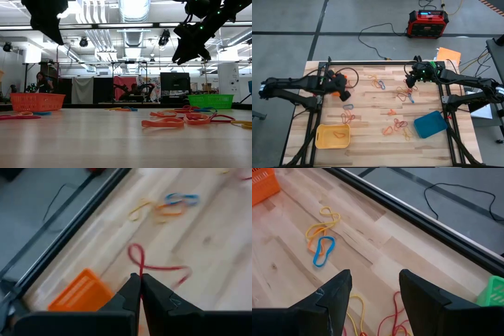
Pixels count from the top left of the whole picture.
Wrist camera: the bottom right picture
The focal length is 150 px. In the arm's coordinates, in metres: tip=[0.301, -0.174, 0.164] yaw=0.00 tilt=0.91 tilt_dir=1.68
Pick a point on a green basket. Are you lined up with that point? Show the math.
Green basket: at (498, 293)
Spot straight below the gripper: (384, 314)
Offset right in the picture ≈ 0.172 m
Offset up in the picture ≈ 0.022 m
Picture right, in the arm's axes = (cos(yaw), sin(yaw)) = (cos(0.00), sin(0.00)) = (1.000, 0.000)
Picture up, in the arm's axes = (-sin(yaw), cos(yaw)) = (0.000, 1.000)
Move = offset right × picture right + offset up × picture up = 0.172 × (1.000, 0.000) + 0.022 × (0.000, 1.000) = (0.172, 0.022) m
Target = tip + move = (0.301, -0.174) + (0.172, 0.022) = (0.473, -0.152) m
Distance to move = √(0.172² + 0.022²) = 0.173 m
Lined up (within 0.02 m)? 0.173 ≥ 0.02, so no
